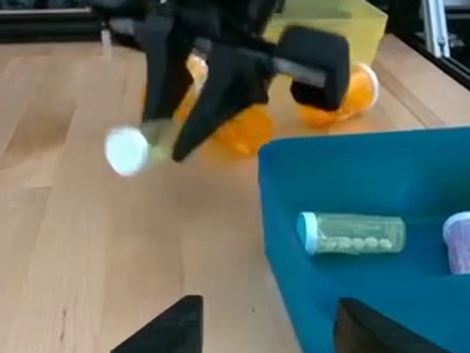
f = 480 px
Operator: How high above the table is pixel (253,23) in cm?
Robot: 11.4 centimetres
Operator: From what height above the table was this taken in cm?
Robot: 19.8 centimetres
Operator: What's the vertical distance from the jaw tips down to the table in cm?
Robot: 11.5 centimetres
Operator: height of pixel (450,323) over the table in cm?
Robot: 3.8 centimetres
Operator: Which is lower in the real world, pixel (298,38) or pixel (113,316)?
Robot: pixel (113,316)
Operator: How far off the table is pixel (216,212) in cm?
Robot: 0.0 centimetres
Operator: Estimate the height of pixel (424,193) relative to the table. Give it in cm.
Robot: 2.4 centimetres
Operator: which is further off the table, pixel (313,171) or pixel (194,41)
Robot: pixel (194,41)
